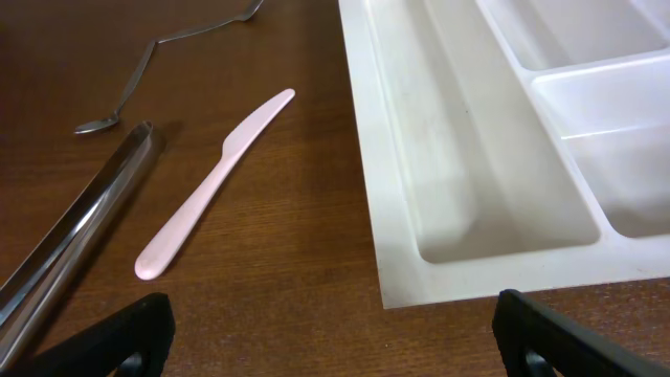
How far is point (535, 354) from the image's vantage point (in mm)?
79

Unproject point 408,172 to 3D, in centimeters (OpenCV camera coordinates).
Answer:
(4.7, -1.1, 22.2)

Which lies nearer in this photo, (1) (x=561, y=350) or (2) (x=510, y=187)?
(1) (x=561, y=350)

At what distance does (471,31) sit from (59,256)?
0.309 meters

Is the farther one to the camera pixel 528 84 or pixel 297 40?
pixel 297 40

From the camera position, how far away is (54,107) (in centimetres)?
32.5

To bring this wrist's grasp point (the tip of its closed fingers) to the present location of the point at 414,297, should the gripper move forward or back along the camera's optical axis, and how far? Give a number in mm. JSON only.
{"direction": "forward", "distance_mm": 49}

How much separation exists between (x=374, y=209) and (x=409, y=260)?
0.096 ft

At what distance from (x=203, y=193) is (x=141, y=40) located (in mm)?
237

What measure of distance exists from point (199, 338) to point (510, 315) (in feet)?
0.550

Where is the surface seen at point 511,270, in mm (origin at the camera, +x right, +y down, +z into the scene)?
(74, 34, 143)

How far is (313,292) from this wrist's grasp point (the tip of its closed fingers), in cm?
10.2

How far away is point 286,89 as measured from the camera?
284mm

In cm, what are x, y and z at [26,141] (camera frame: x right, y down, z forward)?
(-28.1, -4.3, 30.5)

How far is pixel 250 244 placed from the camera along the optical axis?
21.5cm

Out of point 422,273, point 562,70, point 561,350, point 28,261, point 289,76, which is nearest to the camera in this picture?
point 561,350

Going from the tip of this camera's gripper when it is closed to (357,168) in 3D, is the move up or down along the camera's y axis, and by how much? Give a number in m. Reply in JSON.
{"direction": "up", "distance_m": 0.048}

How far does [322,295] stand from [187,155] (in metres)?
0.156

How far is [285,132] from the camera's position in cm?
25.9

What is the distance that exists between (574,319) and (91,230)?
287mm

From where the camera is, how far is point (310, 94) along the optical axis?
0.276 meters

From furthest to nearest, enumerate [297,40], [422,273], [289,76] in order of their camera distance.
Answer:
[297,40]
[289,76]
[422,273]

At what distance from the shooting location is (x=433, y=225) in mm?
200

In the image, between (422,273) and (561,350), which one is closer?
(561,350)

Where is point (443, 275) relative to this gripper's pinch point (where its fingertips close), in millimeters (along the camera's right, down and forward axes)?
(47, 4, 51)

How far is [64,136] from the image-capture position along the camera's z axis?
11.82 inches

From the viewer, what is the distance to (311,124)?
0.849 feet
